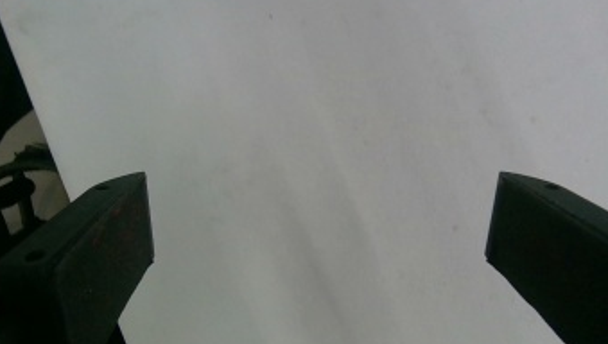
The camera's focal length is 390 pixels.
**Looking from the camera, how much further away is point [214, 52] than point [113, 275]?
A: 2 inches B: 8 inches C: 4 inches D: 1 inch**
C

**What's the camera depth reading for point [246, 319]?
A: 2 inches B: 5 inches C: 7 inches D: 3 inches**
C

**Camera distance of point [128, 13]?
A: 4 inches B: 7 inches C: 2 inches**
B

**Measure how much further back point [354, 301] is relative to point [40, 305].
A: 5 inches B: 7 inches C: 15 inches D: 10 inches**
A

**what is distance of point [479, 285] to the camera
A: 11 inches B: 7 inches C: 17 inches D: 26 inches**
B

